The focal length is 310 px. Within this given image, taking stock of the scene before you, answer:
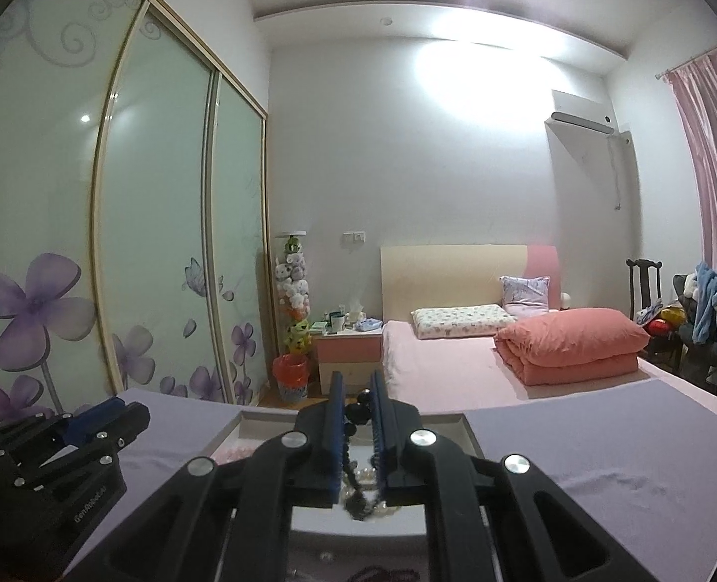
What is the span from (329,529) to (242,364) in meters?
1.720

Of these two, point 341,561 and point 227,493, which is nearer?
point 227,493

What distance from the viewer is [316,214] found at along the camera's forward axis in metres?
2.268

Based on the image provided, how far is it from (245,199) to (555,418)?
2.061 metres

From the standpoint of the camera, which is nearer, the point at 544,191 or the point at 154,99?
the point at 154,99

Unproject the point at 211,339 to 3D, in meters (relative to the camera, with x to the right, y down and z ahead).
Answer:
(-0.787, 0.254, 1.492)

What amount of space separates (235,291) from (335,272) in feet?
2.601

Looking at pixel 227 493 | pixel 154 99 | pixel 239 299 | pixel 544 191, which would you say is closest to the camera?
pixel 227 493

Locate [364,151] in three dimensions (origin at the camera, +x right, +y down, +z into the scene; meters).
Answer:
(0.046, -1.078, 2.196)

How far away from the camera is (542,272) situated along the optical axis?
81.39 inches

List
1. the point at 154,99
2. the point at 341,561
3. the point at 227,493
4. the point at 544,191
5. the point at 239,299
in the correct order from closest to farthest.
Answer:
the point at 227,493, the point at 341,561, the point at 154,99, the point at 239,299, the point at 544,191

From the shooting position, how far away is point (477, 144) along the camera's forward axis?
6.920ft

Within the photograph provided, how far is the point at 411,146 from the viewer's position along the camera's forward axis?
2.161 m

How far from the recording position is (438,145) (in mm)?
2141

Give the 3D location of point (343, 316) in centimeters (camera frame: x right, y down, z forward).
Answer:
(-10.4, 17.6, 212.2)

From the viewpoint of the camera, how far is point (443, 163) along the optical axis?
7.064 ft

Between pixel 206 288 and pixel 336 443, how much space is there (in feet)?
5.293

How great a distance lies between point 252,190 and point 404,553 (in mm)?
2238

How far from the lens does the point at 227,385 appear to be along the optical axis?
5.117 ft

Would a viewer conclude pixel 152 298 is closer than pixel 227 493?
No

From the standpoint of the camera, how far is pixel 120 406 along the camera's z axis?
145mm

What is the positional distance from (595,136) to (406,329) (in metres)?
2.591

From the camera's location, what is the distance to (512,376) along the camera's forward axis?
1175mm
